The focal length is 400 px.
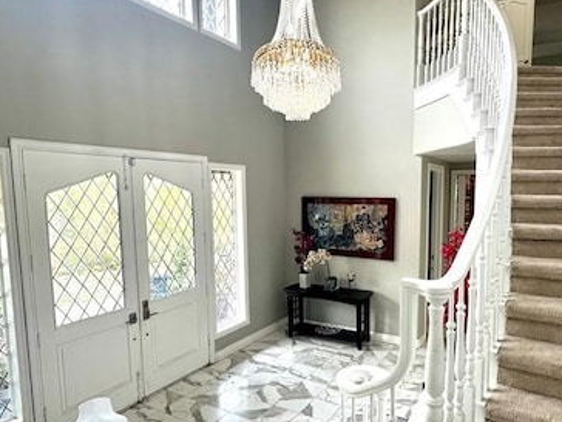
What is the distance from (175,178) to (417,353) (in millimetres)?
3089

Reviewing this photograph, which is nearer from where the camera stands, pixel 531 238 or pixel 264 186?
pixel 531 238

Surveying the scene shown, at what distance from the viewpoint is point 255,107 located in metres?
4.80

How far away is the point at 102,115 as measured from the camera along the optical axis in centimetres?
331

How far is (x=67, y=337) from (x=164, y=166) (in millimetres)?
1597

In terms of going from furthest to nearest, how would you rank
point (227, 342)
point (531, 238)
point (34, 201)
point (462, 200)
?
point (462, 200), point (227, 342), point (34, 201), point (531, 238)

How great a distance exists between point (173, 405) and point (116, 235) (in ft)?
5.00

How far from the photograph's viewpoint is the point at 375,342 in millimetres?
4619

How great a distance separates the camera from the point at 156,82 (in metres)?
3.71

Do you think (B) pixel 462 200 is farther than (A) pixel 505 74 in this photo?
Yes

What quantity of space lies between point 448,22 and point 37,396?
4.78m

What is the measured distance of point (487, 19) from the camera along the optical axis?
3.06m

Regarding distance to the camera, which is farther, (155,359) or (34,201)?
(155,359)

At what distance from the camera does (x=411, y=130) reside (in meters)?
4.38

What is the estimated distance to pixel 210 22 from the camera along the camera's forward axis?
444 centimetres

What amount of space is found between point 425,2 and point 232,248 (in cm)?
360

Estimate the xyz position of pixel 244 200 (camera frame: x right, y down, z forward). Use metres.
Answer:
(-0.39, -0.11, 4.68)

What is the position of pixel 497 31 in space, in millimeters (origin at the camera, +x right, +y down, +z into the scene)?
(1598, -1302, 2806)

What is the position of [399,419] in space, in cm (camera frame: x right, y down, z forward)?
(95, 167, 299)

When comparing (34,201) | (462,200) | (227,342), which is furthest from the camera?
(462,200)

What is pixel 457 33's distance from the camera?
12.7ft

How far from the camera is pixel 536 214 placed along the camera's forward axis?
237cm

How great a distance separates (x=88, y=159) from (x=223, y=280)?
1.97 m
